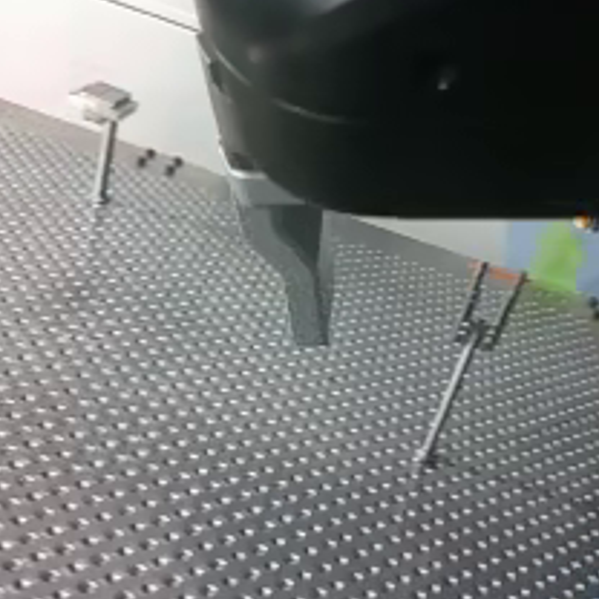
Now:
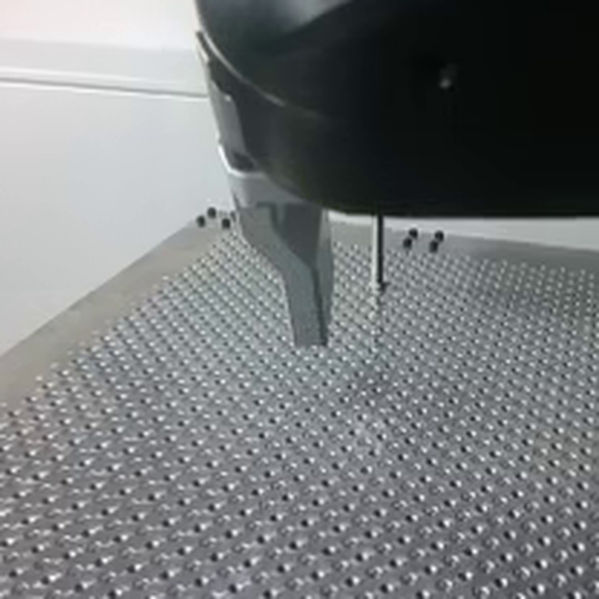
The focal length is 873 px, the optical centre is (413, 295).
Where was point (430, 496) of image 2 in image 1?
[99, 417]
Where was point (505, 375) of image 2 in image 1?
[206, 313]
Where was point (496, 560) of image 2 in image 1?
[149, 483]
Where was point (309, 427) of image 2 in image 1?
out of view
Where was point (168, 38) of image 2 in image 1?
out of view
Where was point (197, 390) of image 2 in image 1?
out of view
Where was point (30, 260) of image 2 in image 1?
out of view
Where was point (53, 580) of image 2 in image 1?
out of view
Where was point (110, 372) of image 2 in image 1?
out of view
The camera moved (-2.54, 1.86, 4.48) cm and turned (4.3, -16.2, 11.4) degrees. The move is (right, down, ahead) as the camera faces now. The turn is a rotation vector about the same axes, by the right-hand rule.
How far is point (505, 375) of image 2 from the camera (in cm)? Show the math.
Match in image 1: (206, 313)
Lens distortion: small
Without the rotation = (206, 313) rotated by (-4.3, 16.2, -11.4) degrees = (469, 393)
Parallax in x = 469 - 505 = -36 px
Pixels from centre = 469 - 413 = 56 px
Depth = (focal length · move right - pixels from centre · move ahead) / parallax = (873 · (-2.54) - 56 · 4.48) / (-36) = (-2217.42 - 250.88) / (-36) = -2468.3 / (-36) = 68.6 cm
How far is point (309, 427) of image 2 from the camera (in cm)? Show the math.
Match in image 1: out of view, so can't triangulate
Depth by eye ≈ 62.0 cm
